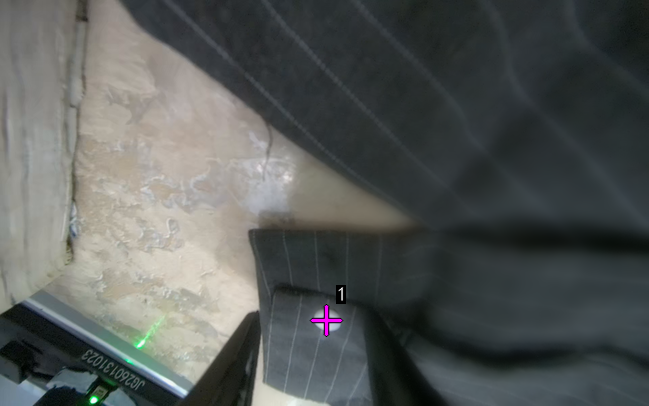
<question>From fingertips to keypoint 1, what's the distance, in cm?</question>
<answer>1.0</answer>
